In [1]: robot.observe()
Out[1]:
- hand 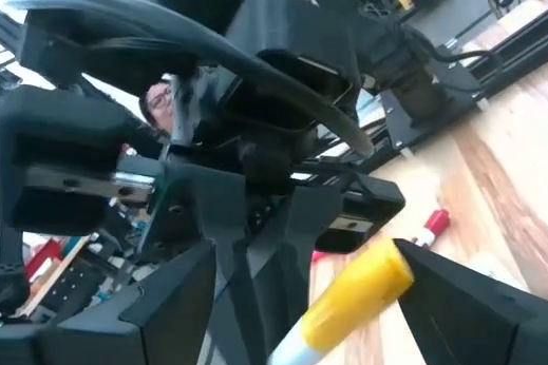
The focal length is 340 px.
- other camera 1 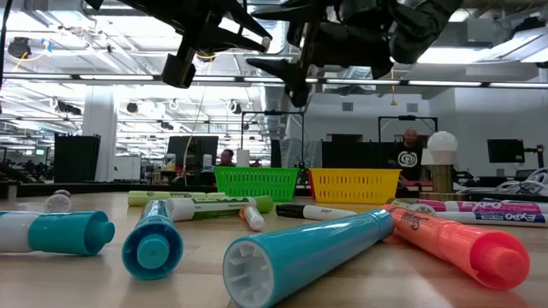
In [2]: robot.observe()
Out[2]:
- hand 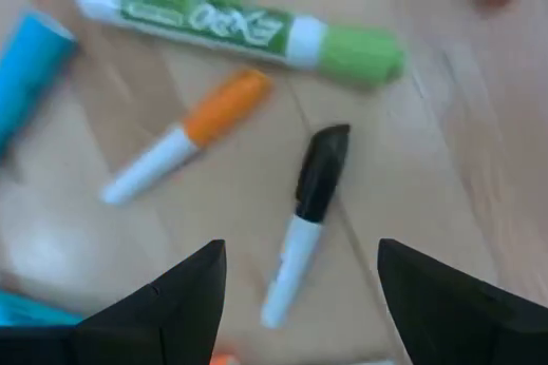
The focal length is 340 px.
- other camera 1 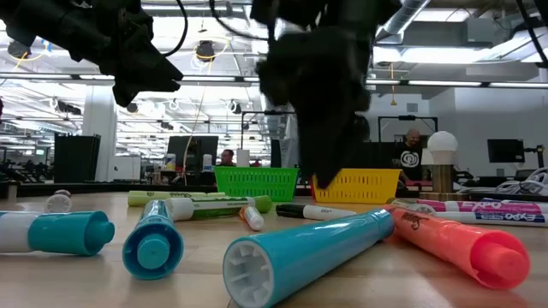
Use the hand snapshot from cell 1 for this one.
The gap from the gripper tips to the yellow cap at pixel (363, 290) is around 0.029 m.
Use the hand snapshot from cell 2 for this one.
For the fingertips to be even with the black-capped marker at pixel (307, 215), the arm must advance 0.024 m.
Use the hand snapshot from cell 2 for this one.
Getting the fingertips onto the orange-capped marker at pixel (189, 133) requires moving 0.042 m left, 0.030 m up and 0.039 m forward.
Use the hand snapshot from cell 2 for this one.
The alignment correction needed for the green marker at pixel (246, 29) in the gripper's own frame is 0.018 m left and 0.067 m up.
